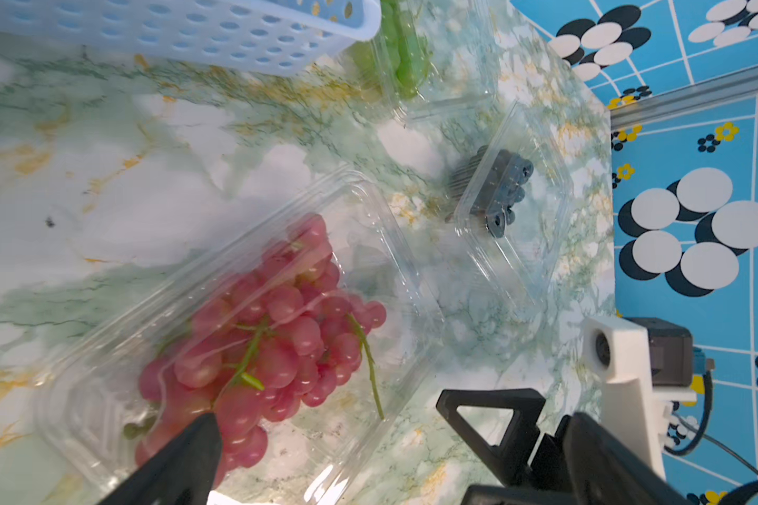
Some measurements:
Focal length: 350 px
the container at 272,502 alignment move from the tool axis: left 0.073 meters, down 0.158 meters
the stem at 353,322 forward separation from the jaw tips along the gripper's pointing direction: 0.114 meters
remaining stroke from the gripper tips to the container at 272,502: 0.066 meters
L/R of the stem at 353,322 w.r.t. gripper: left
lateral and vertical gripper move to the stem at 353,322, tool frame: left 0.021 meters, down 0.061 meters
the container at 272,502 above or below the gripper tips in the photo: below
